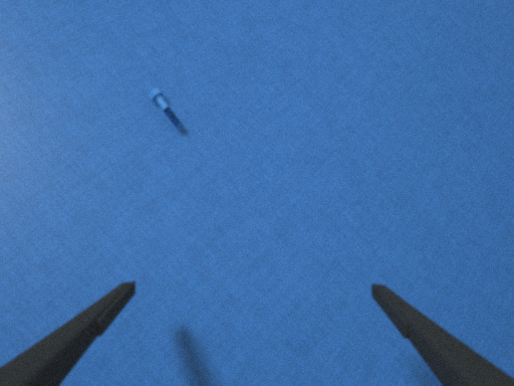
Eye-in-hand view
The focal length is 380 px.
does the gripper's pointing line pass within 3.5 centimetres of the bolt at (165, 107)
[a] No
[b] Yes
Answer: [a]
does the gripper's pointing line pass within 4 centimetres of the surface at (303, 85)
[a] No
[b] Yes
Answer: [a]
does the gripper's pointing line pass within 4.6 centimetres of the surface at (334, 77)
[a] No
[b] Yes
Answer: [a]
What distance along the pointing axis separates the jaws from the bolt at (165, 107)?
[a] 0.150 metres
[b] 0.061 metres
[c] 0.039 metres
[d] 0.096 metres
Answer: [b]
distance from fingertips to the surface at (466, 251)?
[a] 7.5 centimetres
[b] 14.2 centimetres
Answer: [b]
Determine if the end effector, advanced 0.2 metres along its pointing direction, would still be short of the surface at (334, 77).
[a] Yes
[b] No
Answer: [b]
